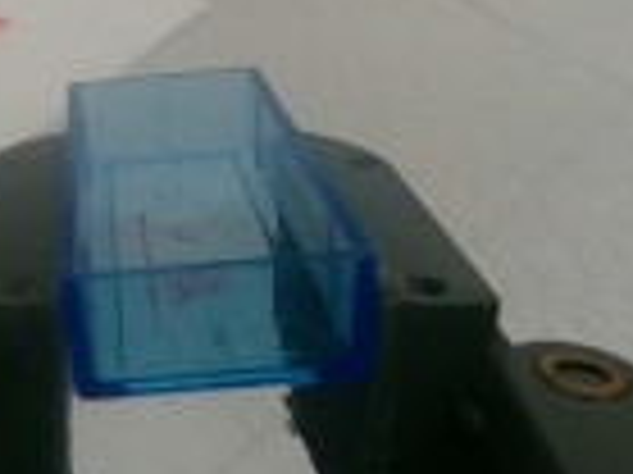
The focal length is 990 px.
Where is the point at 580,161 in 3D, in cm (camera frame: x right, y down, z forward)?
(5.7, -1.7, 23.9)

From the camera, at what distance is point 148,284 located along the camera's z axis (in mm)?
77

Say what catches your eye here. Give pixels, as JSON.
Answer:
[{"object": "clear blue cap", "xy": [211, 234]}]

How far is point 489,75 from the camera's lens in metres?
0.253

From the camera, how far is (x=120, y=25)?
0.871 ft

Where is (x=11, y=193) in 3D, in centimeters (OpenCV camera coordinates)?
(-2.9, -0.4, 9.2)

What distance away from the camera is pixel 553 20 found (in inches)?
10.29

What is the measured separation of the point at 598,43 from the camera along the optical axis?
257 millimetres

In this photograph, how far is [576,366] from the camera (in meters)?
0.080

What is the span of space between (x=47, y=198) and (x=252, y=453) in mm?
119

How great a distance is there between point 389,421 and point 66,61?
20.2cm

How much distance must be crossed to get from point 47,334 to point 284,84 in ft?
0.605

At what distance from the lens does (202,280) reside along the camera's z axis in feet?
0.255

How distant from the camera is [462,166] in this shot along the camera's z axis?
0.238 m

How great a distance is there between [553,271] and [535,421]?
0.155m
